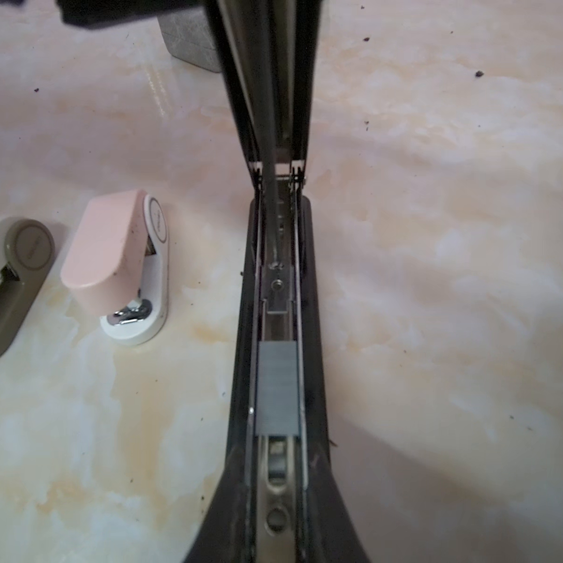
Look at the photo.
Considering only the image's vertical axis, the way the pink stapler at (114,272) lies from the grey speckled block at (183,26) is down.
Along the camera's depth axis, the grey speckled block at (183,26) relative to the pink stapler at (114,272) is farther.
